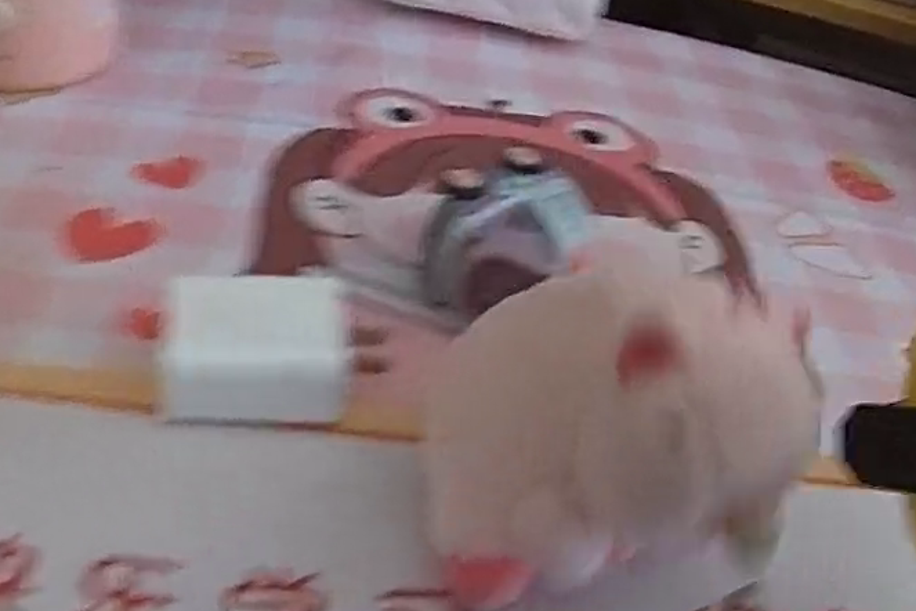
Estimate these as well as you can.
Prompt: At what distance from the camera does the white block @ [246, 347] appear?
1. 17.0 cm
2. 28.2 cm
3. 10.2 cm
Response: 2

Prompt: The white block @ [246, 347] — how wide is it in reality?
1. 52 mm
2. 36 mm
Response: 1

